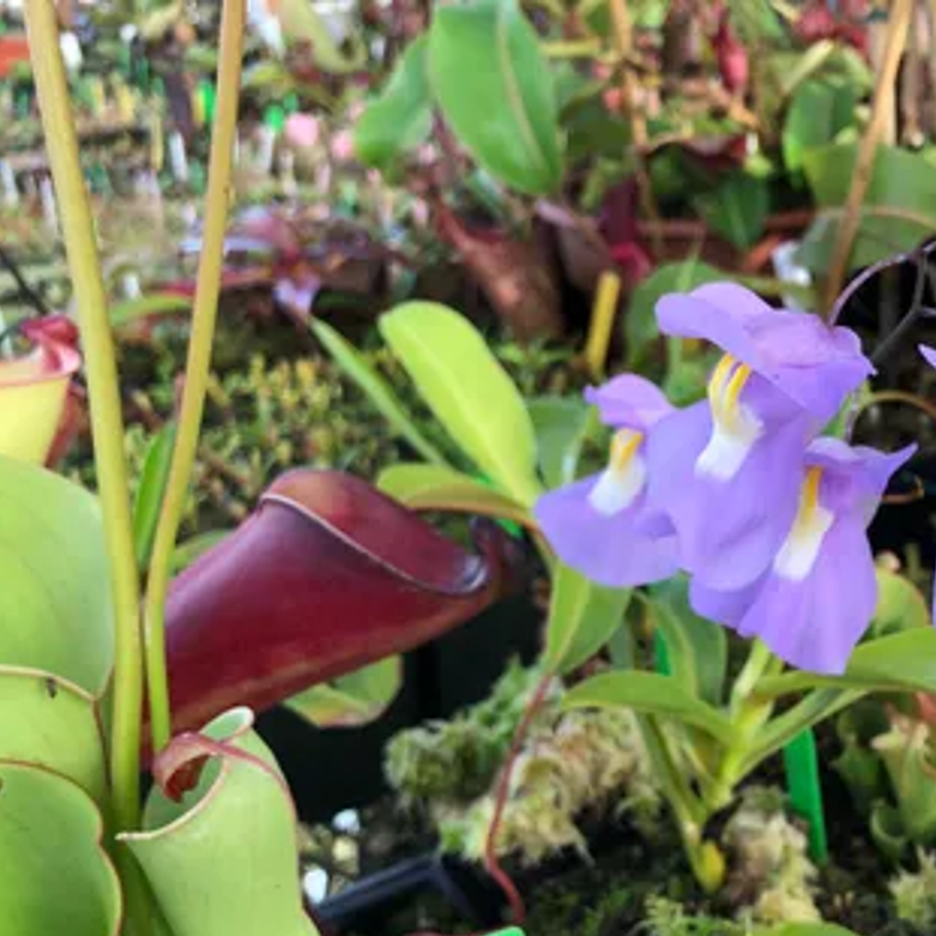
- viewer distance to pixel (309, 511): 30.4 cm
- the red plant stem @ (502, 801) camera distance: 34.2 cm
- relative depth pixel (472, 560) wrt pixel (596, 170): -23.4 cm
